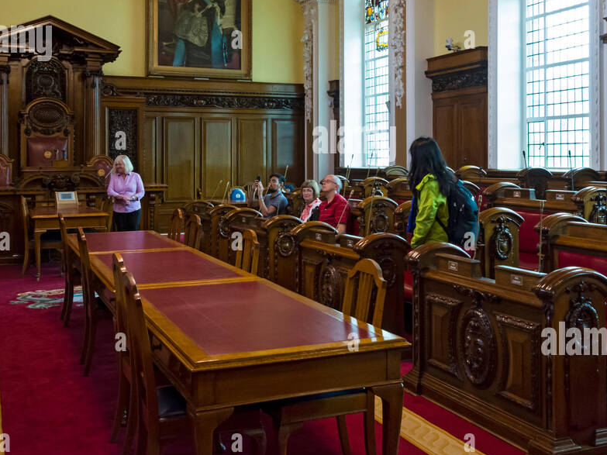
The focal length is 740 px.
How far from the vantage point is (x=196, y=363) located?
280 cm

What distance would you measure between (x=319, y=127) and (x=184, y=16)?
152 inches

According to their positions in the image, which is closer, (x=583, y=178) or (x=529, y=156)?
(x=583, y=178)

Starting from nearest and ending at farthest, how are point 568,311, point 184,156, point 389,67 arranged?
point 568,311 → point 389,67 → point 184,156

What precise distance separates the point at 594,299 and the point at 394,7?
34.5ft

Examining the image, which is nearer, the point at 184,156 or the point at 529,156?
the point at 529,156

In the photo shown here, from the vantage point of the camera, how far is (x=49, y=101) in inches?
537

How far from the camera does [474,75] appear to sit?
12.0 m

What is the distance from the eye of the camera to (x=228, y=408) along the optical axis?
2.84 metres

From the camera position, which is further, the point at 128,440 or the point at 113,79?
the point at 113,79

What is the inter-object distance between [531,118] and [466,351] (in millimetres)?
8038

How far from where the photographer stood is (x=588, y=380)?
3658 mm

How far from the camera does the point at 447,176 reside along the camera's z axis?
16.6ft

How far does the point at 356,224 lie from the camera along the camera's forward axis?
304 inches

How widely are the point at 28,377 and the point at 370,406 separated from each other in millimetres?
3209

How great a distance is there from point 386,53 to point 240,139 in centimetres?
394

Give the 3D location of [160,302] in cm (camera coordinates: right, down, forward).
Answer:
(-74, 39, 392)

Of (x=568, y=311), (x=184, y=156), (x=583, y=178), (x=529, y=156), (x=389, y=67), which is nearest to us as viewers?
(x=568, y=311)

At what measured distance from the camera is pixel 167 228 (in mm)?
16098

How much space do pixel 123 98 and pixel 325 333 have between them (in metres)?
12.5

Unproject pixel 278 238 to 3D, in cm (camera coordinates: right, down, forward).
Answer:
(-21, 9, 640)

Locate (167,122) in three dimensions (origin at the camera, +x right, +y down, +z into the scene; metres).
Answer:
(-2.96, -2.30, 16.23)

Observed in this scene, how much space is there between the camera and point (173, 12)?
52.2ft
